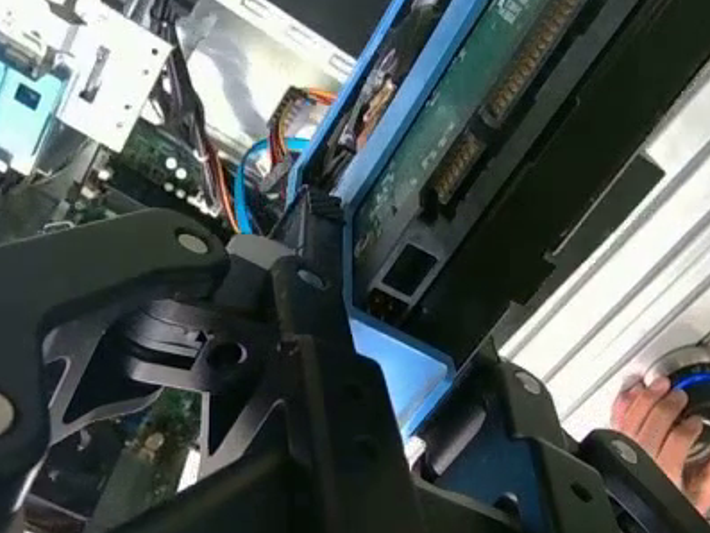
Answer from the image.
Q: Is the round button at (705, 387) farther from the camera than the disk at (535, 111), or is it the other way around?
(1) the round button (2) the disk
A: 1
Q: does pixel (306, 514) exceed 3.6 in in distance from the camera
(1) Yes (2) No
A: 2
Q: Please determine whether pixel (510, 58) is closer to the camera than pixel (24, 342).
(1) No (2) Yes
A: 1
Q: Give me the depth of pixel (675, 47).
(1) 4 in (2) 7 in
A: 1
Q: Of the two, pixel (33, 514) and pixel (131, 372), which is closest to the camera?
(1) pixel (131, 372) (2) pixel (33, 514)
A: 1
